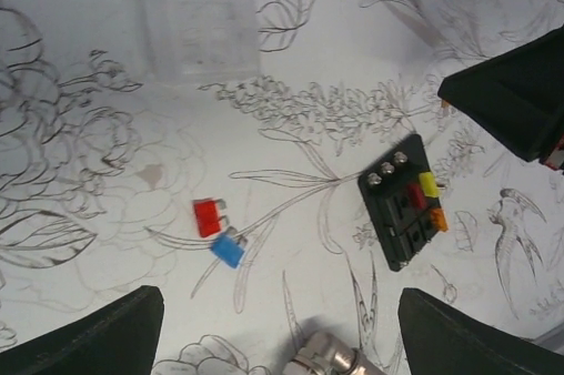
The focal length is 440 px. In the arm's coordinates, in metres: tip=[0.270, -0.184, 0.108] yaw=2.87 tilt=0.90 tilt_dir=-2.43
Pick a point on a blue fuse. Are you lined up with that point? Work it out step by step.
Blue fuse: at (225, 247)
Going straight down, the gripper lands at: (162, 250)
Offset right in the image ≈ 0.037 m
Offset up in the image ≈ -0.002 m
Image right, in the arm's axes = (cos(yaw), sin(yaw)) = (cos(2.87), sin(2.87)) = (-0.963, 0.268)
Image up, in the arm's axes = (-sin(yaw), cos(yaw)) = (-0.268, -0.963)
Move = offset right × image right + offset up × image up = 0.037 × (-0.963, 0.268) + (-0.002) × (-0.268, -0.963) = (-0.035, 0.012) m
Target = tip + move = (0.270, -0.184) + (-0.035, 0.012) = (0.235, -0.172) m
Length of the move = √((-0.035)² + 0.012²) = 0.037 m
Lined up (within 0.02 m)? 0.037 ≥ 0.02, so no
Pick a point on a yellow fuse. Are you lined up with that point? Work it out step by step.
Yellow fuse: at (429, 183)
Going straight down, the gripper lands at: (162, 250)
Offset right in the image ≈ 0.186 m
Offset up in the image ≈ 0.033 m
Image right, in the arm's axes = (cos(yaw), sin(yaw)) = (cos(2.87), sin(2.87)) = (-0.963, 0.268)
Image up, in the arm's axes = (-sin(yaw), cos(yaw)) = (-0.268, -0.963)
Move = offset right × image right + offset up × image up = 0.186 × (-0.963, 0.268) + 0.033 × (-0.268, -0.963) = (-0.188, 0.018) m
Target = tip + move = (0.270, -0.184) + (-0.188, 0.018) = (0.082, -0.166) m
Length of the move = √((-0.188)² + 0.018²) = 0.189 m
Lined up (within 0.02 m)? 0.189 ≥ 0.02, so no
